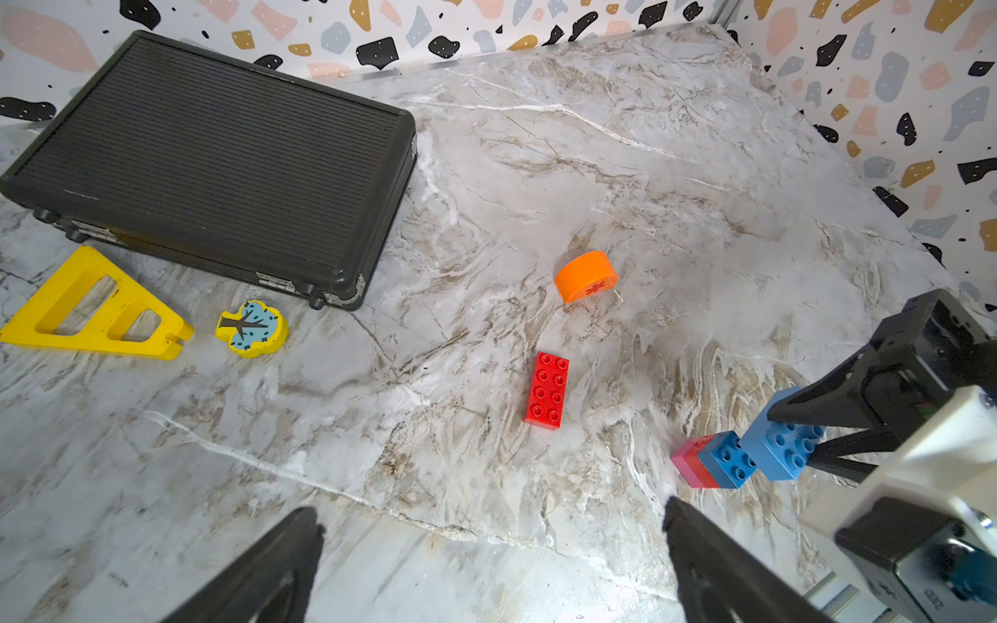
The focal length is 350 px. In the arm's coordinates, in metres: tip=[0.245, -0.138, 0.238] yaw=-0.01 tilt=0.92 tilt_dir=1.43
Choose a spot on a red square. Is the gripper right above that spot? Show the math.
Red square: pixel (545, 407)
Going straight down, the gripper lands at: (450, 506)
Gap right in the image ≈ 0.083 m
Gap up in the image ≈ 0.076 m
Image right, in the arm's axes = (cos(yaw), sin(yaw)) = (cos(-0.01), sin(-0.01)) = (1.000, -0.010)
Image up, in the arm's axes = (-sin(yaw), cos(yaw)) = (0.010, 1.000)
Move = gap right * image right + gap up * image up = 0.083 * (1.000, -0.010) + 0.076 * (0.010, 1.000) = (0.084, 0.075) m
New position = tip + move = (0.245, -0.138) + (0.084, 0.075) = (0.329, -0.063) m
Distance to move = sqrt(0.084^2 + 0.075^2) = 0.113 m
Lined up (within 0.02 m)? 0.113 >= 0.02, so no
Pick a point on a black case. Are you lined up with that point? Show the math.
Black case: pixel (219, 165)
Going straight down, the gripper lands at: (450, 506)
Gap right in the image ≈ -0.226 m
Gap up in the image ≈ 0.267 m
Image right, in the arm's axes = (cos(yaw), sin(yaw)) = (cos(-0.01), sin(-0.01)) = (1.000, -0.010)
Image up, in the arm's axes = (-sin(yaw), cos(yaw)) = (0.010, 1.000)
Move = gap right * image right + gap up * image up = -0.226 * (1.000, -0.010) + 0.267 * (0.010, 1.000) = (-0.223, 0.269) m
New position = tip + move = (0.245, -0.138) + (-0.223, 0.269) = (0.022, 0.131) m
Distance to move = sqrt((-0.223)^2 + 0.269^2) = 0.349 m
Lined up (within 0.02 m)? 0.349 >= 0.02, so no
